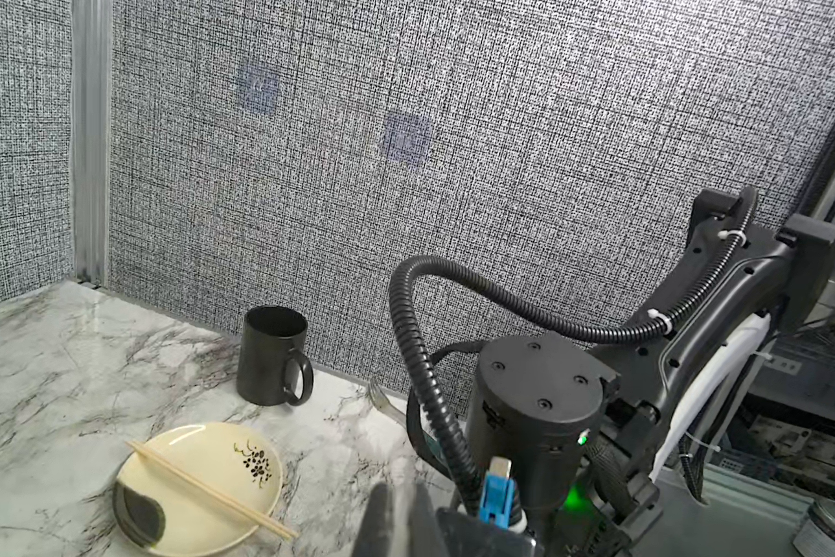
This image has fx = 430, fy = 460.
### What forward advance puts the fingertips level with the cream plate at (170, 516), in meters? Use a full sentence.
The forward offset of the cream plate at (170, 516) from the gripper's fingertips along the gripper's axis is 0.186 m.

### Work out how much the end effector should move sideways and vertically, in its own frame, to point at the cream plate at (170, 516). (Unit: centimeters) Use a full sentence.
The in-plane displacement from the gripper axis to the cream plate at (170, 516) amounts to 19.6 cm left and 28.0 cm down.

